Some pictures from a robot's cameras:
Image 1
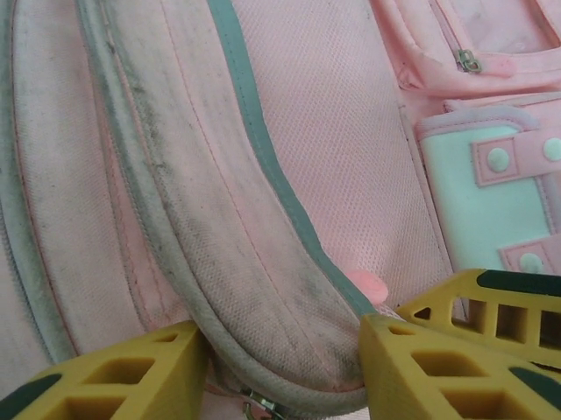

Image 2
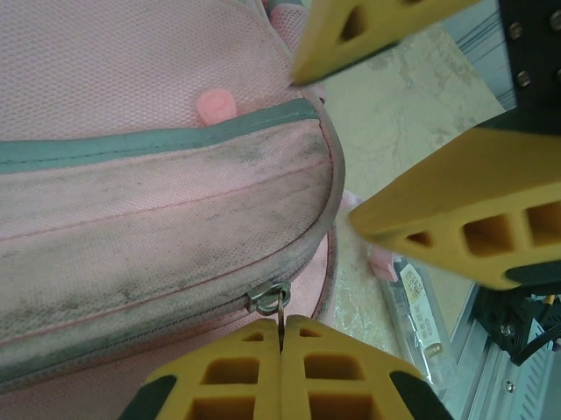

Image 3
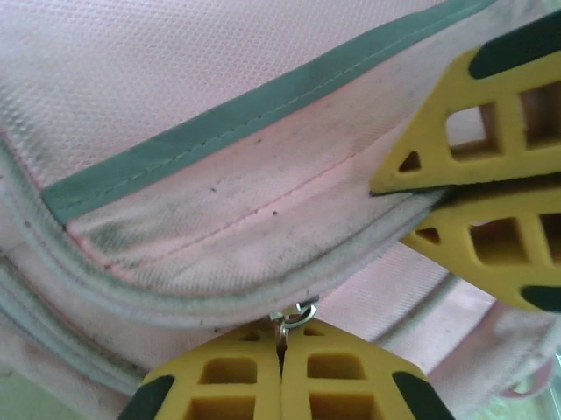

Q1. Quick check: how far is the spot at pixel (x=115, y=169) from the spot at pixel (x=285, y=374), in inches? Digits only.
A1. 2.4

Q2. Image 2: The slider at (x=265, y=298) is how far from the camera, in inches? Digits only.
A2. 3.9

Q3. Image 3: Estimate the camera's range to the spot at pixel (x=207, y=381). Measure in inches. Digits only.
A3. 2.7

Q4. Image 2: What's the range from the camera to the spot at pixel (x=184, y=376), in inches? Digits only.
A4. 2.5

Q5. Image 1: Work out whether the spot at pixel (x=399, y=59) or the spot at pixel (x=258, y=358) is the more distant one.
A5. spot at pixel (x=399, y=59)

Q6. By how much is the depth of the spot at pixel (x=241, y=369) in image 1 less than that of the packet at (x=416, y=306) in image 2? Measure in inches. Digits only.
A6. 7.1

